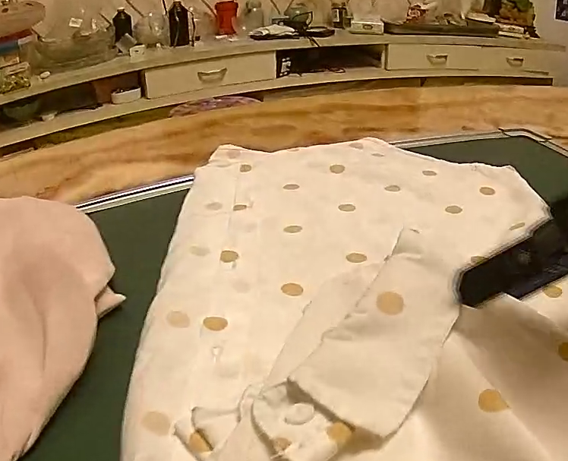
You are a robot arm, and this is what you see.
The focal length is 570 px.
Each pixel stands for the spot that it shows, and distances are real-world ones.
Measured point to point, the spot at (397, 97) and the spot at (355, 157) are 33.8 centimeters apart.
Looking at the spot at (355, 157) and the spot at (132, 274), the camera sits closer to the spot at (132, 274).
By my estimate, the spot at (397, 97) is 79.4 centimeters from the camera.
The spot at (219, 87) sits 197.9 centimeters from the camera.
